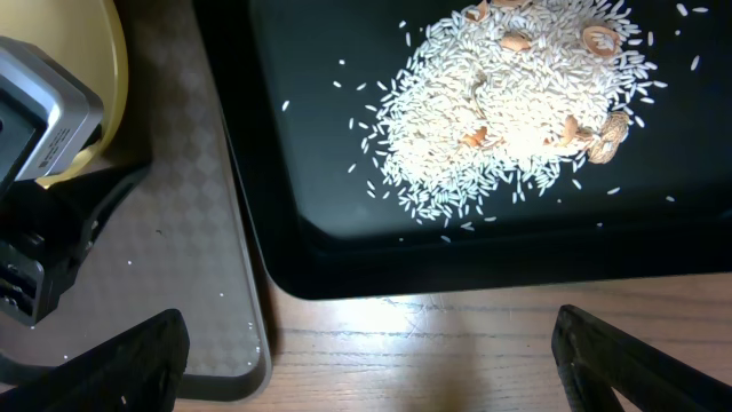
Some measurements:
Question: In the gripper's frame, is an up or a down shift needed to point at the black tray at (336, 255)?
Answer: Down

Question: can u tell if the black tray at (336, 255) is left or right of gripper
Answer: Left

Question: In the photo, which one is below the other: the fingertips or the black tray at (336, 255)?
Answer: The fingertips

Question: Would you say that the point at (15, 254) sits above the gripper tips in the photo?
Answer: Yes

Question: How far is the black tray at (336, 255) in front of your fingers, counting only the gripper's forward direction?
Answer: 0.14 m

